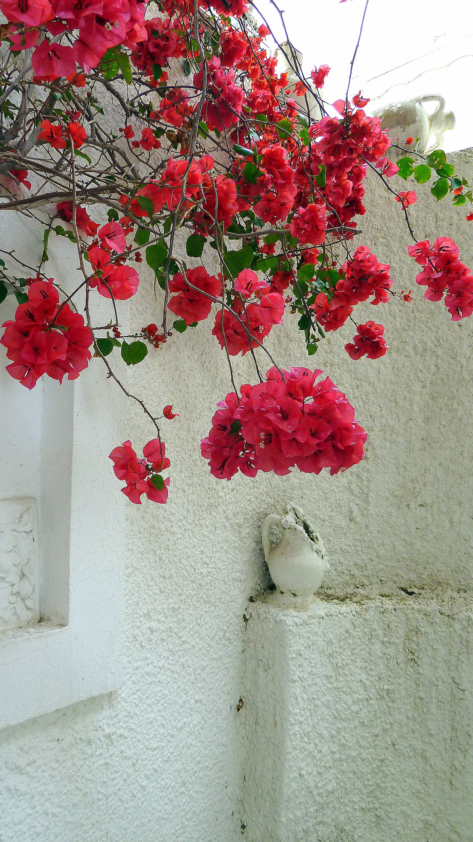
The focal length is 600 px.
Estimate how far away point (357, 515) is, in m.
1.714
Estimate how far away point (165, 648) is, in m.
1.255
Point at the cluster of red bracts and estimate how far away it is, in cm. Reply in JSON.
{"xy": [284, 427], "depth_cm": 72.9}
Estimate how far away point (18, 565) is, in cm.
103.8
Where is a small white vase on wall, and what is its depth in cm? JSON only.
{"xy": [294, 553], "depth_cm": 145.0}
